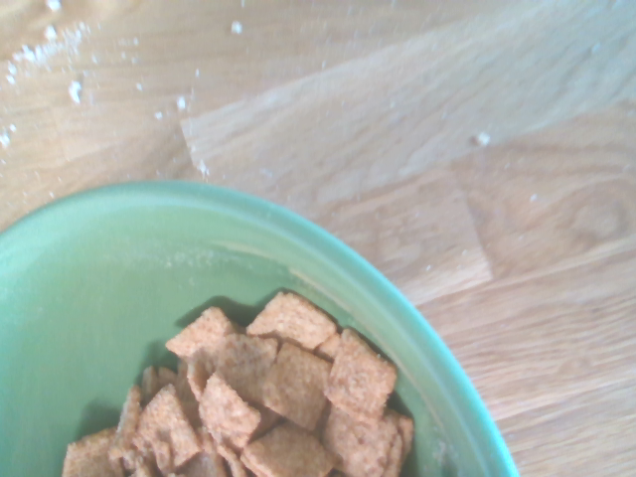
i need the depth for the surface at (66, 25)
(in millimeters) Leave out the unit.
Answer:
248
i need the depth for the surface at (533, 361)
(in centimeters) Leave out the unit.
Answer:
22.9
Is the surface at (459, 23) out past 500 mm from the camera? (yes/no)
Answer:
No
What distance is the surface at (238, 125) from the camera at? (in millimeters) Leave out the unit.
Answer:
241
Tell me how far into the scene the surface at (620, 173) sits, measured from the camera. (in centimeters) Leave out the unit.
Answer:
23.1
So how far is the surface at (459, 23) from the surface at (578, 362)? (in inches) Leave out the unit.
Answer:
5.4
